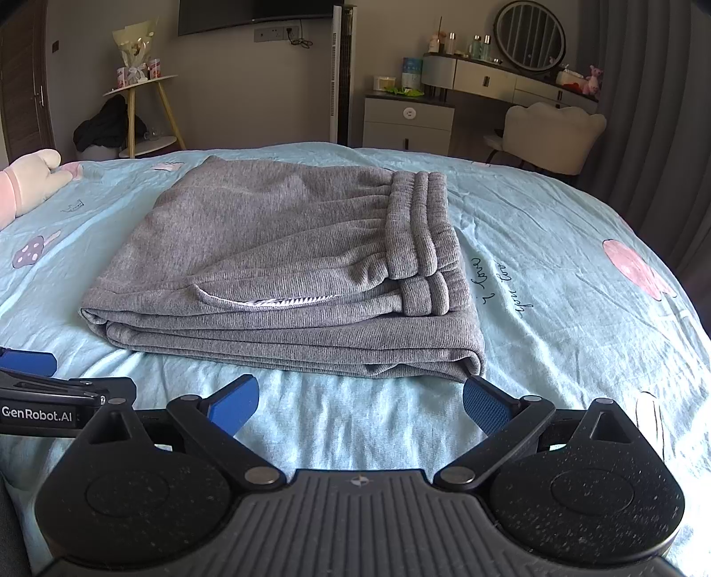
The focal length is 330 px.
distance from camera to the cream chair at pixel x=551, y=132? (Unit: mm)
about 1068 millimetres
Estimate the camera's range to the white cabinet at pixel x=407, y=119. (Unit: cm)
about 131.6 centimetres
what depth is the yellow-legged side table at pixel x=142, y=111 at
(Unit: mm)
about 1602 millimetres
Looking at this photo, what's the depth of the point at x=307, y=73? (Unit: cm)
about 155.2 centimetres
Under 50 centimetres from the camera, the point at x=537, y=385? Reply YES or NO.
YES
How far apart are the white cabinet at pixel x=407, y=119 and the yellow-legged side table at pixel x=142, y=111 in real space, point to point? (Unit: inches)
about 69.2 inches
